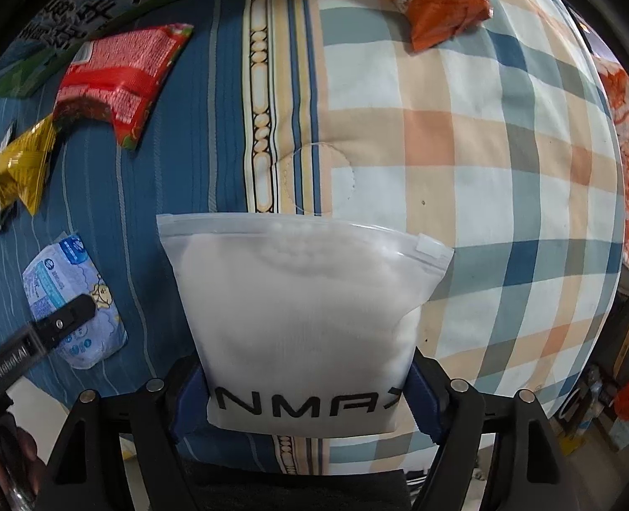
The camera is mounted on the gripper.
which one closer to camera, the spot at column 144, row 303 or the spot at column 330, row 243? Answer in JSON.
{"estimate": "spot at column 330, row 243"}
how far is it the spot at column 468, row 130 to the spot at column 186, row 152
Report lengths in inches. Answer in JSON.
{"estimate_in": 6.3}
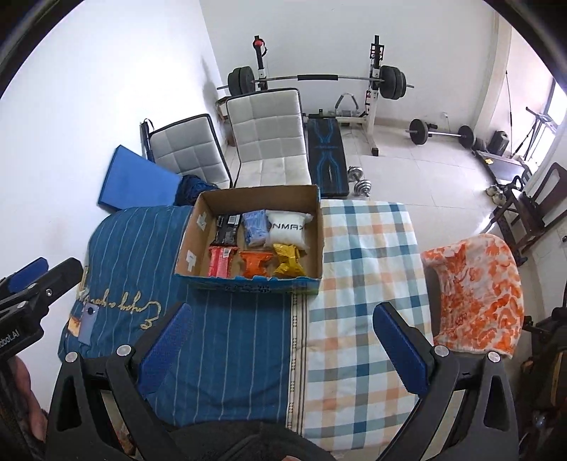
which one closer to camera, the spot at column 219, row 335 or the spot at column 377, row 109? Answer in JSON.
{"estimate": "spot at column 219, row 335"}
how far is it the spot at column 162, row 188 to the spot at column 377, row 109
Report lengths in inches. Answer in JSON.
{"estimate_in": 85.6}
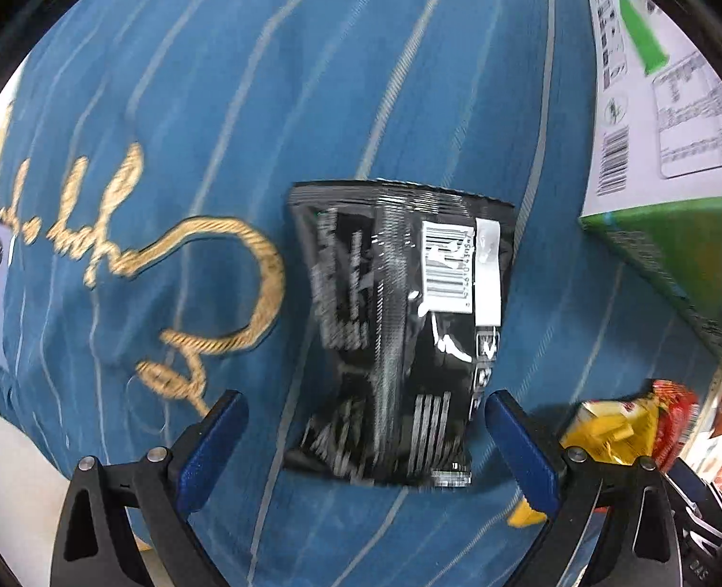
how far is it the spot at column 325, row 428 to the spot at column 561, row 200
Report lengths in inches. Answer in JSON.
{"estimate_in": 5.8}
